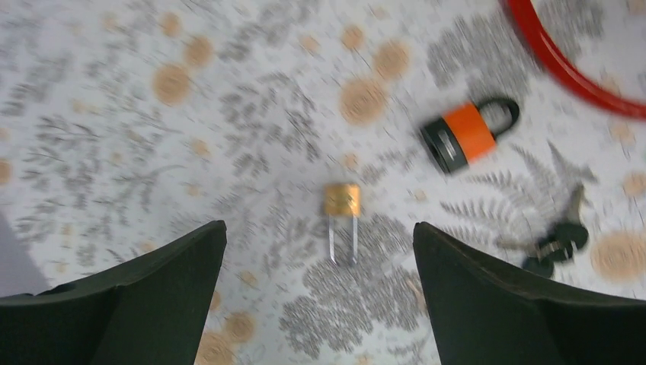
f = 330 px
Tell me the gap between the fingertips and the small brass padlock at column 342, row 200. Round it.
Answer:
13 cm.
